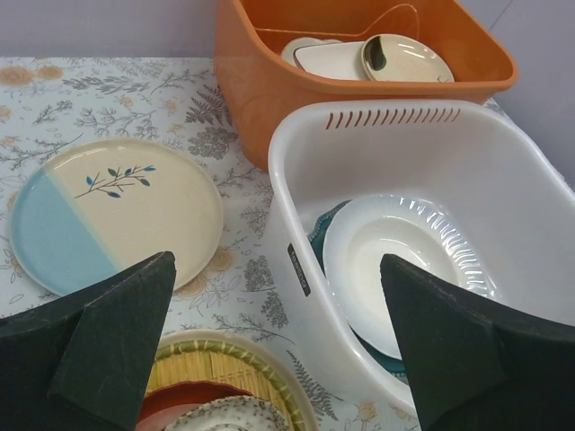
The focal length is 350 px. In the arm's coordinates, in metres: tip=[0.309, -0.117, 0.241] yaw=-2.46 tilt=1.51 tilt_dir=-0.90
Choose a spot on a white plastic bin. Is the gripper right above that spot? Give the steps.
White plastic bin: pixel (454, 154)
Going straight down, the gripper lands at: (216, 367)
Error right in the picture ≈ 0.268 m
Error up in the picture ≈ 0.263 m
Picture right, in the arm's axes = (cos(yaw), sin(yaw)) = (cos(-2.46), sin(-2.46)) = (-0.777, -0.630)
Picture up, in the arm's axes = (-sin(yaw), cos(yaw)) = (0.630, -0.777)
Move = error right × picture right + error up × picture up = 0.268 × (-0.777, -0.630) + 0.263 × (0.630, -0.777) = (-0.043, -0.373) m
New position = tip + move = (0.309, -0.117) + (-0.043, -0.373) = (0.266, -0.490) m
Distance to move = √((-0.043)² + (-0.373)²) = 0.375 m
Lined up (within 0.02 m)? 0.375 ≥ 0.02, so no
